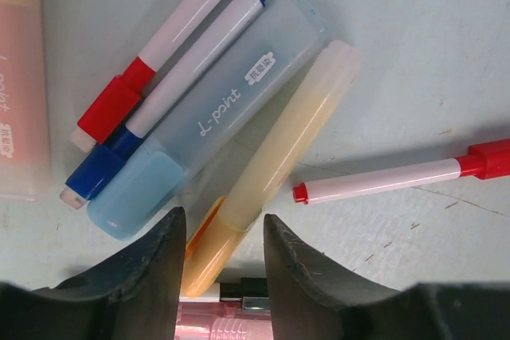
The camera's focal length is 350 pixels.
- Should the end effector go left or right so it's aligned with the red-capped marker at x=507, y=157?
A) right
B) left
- A)
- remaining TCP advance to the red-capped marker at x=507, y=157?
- 0.7in
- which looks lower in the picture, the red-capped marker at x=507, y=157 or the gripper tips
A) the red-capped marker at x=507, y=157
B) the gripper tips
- B)
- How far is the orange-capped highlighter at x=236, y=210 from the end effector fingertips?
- 0.7in
